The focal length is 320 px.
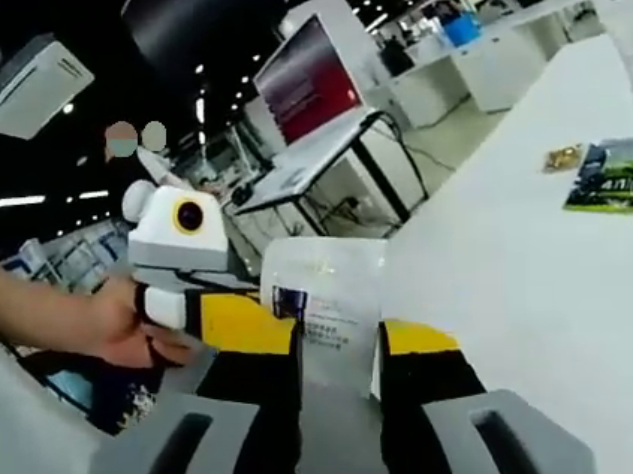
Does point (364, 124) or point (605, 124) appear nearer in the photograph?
point (605, 124)

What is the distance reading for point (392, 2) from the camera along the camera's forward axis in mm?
4149

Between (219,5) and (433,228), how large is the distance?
0.64 metres

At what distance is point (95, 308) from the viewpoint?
0.21 meters

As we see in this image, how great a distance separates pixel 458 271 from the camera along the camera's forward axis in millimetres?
368

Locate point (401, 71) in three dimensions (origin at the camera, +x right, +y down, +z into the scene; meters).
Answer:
(0.988, -1.918, 3.225)

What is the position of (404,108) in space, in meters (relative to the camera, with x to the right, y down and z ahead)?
(1.088, -1.573, 3.567)

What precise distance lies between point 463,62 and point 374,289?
10.054 feet

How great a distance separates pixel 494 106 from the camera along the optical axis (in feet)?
8.09

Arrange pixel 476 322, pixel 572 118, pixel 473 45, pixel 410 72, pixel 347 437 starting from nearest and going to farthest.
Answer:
pixel 347 437
pixel 476 322
pixel 572 118
pixel 473 45
pixel 410 72

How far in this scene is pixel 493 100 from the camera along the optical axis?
243.3cm

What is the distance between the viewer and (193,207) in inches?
9.14

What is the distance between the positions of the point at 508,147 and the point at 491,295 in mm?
355

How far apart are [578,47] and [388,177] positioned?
1530 mm

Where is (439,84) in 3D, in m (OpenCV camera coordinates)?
(1.439, -1.762, 3.198)

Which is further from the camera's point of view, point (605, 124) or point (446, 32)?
point (446, 32)

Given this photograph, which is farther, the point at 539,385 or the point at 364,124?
the point at 364,124

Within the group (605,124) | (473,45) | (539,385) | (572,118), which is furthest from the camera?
(473,45)

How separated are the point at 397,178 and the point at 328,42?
1.66m

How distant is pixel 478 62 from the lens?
2.25m

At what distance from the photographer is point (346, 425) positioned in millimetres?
277

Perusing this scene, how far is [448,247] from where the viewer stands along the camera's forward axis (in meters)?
0.42

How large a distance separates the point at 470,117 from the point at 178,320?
11.263 ft
